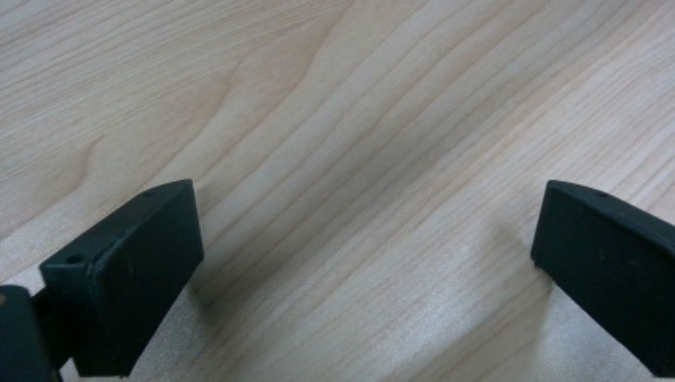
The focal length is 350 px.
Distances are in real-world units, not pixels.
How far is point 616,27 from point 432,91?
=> 69 mm.
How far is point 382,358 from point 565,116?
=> 83 mm.
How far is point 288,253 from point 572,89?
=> 95 mm.
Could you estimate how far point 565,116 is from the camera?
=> 97 mm.
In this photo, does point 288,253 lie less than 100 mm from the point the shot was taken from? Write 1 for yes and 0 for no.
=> 1
